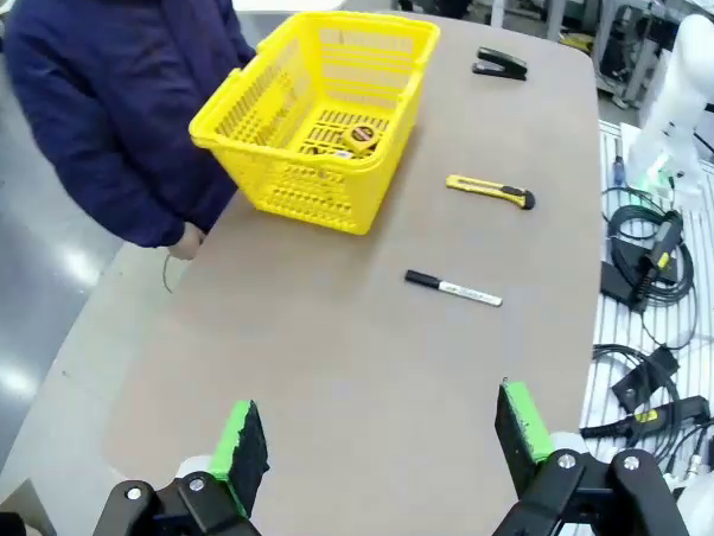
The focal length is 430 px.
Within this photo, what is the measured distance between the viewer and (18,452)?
4.244 ft

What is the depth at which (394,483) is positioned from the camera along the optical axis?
0.456 metres

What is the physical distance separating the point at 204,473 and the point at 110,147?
697 millimetres

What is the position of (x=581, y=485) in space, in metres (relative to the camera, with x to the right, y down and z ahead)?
(0.054, 0.052, 0.084)

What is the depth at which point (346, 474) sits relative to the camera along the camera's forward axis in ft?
1.528

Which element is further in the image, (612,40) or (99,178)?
(612,40)

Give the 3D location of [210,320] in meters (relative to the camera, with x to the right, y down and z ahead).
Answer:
(-0.206, 0.074, 0.579)

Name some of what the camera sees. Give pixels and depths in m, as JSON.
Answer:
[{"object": "white marker", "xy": [452, 288], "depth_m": 0.576}, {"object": "tape measure", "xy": [359, 138], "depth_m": 0.705}, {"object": "utility knife", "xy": [490, 192], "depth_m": 0.655}, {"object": "person", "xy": [115, 89], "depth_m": 0.564}, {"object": "yellow basket", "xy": [317, 184], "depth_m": 0.524}]

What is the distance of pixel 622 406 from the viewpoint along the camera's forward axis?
60.0 cm

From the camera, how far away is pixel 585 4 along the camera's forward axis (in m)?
2.308

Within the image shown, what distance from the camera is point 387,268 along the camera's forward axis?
60.6 centimetres

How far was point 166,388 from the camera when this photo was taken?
530mm

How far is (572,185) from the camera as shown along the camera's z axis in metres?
0.666

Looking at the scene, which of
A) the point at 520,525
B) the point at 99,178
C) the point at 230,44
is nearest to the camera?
the point at 520,525

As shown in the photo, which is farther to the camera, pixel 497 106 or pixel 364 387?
pixel 497 106

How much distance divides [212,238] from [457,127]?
0.473 m

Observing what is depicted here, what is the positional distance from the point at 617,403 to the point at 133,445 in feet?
2.463

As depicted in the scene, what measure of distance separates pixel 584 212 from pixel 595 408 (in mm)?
324
